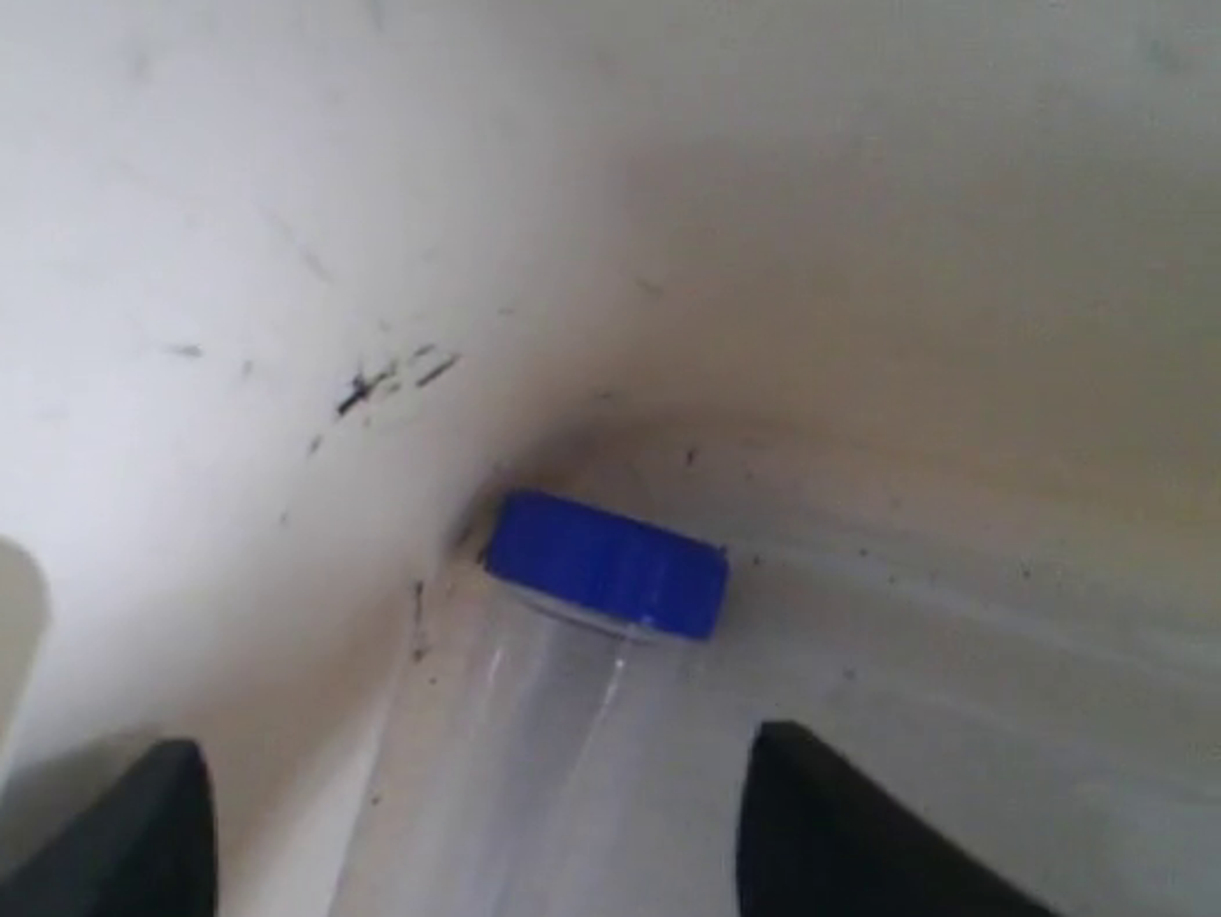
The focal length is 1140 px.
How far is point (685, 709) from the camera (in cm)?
16.7
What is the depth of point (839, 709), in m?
0.16
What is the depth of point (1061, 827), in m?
0.15
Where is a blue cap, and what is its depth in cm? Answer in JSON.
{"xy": [595, 558], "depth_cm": 15.2}
